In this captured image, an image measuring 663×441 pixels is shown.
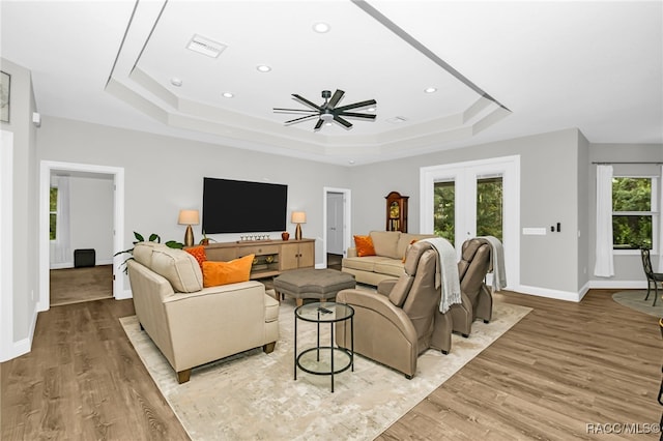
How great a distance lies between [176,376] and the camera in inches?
101

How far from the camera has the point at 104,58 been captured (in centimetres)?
289

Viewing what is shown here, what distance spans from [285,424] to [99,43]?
3.23 meters

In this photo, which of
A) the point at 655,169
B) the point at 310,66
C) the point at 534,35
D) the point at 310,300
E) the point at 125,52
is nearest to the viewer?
the point at 534,35

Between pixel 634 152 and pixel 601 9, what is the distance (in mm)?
5267

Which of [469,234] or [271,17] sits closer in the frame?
[271,17]

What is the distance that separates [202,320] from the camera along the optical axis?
8.31 ft

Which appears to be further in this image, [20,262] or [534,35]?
[20,262]

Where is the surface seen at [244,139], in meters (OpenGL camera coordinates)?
(-1.53, 1.43, -5.69)

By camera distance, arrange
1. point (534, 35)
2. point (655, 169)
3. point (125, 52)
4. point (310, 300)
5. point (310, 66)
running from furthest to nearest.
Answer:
1. point (655, 169)
2. point (310, 300)
3. point (310, 66)
4. point (125, 52)
5. point (534, 35)

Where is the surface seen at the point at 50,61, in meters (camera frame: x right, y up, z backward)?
(-2.54, 1.44, -2.91)

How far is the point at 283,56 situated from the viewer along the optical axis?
3385 mm

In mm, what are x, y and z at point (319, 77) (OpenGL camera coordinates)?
(-143, 1721, -3867)

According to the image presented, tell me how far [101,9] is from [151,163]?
3.41 metres

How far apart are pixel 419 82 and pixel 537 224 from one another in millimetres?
3210

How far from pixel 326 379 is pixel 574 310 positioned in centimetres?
397

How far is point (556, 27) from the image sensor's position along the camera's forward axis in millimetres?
2385

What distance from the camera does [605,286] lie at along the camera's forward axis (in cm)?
591

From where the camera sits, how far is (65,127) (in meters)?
4.48

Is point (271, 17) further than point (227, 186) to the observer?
No

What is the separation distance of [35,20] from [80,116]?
2.48 metres

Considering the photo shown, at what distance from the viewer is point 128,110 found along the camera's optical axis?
4176mm

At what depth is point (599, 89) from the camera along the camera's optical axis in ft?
11.5
